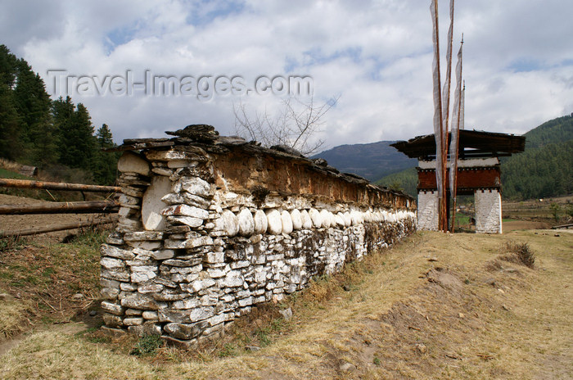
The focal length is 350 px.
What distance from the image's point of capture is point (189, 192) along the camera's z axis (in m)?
4.37

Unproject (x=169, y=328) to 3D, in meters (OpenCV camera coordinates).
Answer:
(-1.38, 1.63, 4.07)

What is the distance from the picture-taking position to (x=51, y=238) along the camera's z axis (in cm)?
784

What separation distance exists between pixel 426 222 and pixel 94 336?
932 inches

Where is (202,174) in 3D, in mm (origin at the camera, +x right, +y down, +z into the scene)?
(-1107, -200, 4590)

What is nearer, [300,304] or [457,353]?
[457,353]

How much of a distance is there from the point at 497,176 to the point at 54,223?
2440cm

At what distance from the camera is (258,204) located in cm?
573

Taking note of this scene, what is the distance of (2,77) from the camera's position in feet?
111

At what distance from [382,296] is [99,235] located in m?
6.66

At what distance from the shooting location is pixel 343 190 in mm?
9203

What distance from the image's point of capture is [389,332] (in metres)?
4.95

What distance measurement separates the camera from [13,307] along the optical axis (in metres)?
4.70

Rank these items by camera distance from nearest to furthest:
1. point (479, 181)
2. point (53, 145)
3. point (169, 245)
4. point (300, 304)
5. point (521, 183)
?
point (169, 245) < point (300, 304) < point (479, 181) < point (53, 145) < point (521, 183)

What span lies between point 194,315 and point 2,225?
6.44m

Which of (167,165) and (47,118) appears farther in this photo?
(47,118)

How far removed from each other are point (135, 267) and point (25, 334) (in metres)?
1.65

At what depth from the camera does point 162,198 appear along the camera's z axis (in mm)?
4383

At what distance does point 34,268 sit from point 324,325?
500 cm

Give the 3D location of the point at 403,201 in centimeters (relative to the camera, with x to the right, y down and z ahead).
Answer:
(617, 58, 1828)

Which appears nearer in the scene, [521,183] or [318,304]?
[318,304]

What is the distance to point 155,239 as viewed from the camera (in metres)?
4.32

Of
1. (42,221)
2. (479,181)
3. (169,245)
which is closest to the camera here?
(169,245)
